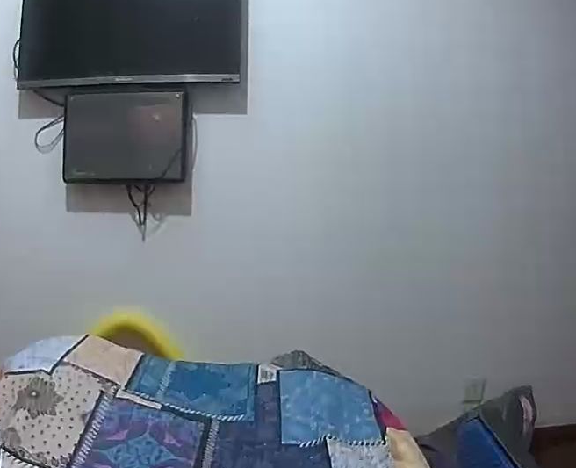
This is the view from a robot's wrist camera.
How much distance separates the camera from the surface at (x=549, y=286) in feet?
6.1 ft or so.
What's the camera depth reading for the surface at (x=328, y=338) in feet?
5.9 ft from the camera.
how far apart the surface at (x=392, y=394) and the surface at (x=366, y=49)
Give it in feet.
Close to 3.9 ft.
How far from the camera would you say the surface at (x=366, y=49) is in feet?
5.7 ft or so.
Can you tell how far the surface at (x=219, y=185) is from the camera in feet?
Somewhere near 5.7 ft.
